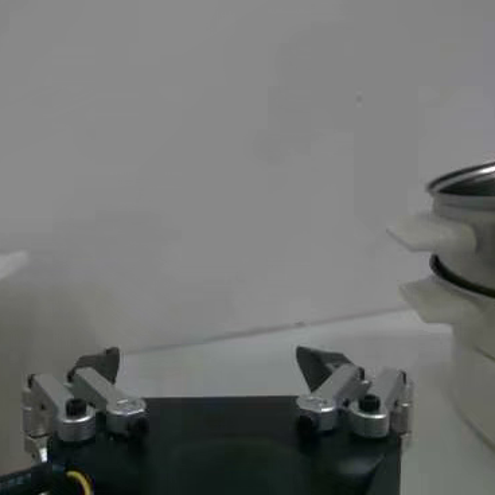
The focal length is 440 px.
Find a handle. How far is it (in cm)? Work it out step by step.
Position in the image: (425, 233)
Opposite edges: (387, 228), (474, 237)
Size in the image = sqrt((474 - 387)**2 + (237 - 228)**2) = 87 px
Physical size ~ 7.2 cm
Depth = focal length * physical size / size in the image = 440 * 7.2 / 87 = 36.4 cm
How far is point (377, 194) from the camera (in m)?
0.652
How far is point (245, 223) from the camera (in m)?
0.678
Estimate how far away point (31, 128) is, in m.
0.673
